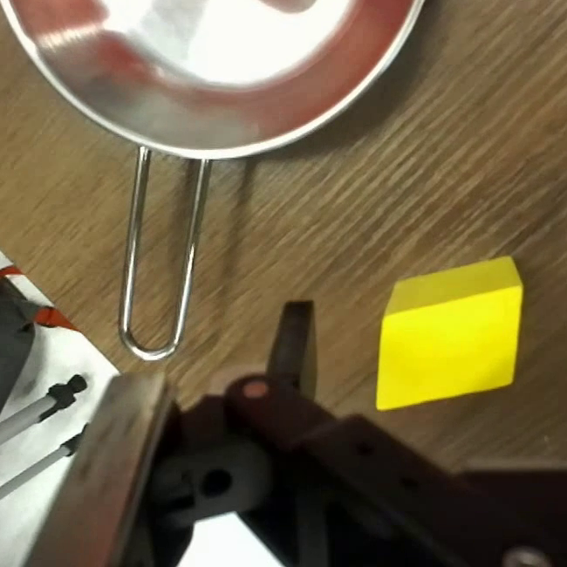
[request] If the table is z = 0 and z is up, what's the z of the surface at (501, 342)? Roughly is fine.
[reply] ~33 mm
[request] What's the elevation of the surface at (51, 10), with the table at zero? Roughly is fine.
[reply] ~16 mm
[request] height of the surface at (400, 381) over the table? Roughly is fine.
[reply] ~36 mm
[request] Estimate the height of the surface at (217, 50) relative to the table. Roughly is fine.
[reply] ~0 mm
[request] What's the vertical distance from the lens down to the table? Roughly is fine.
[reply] ~214 mm
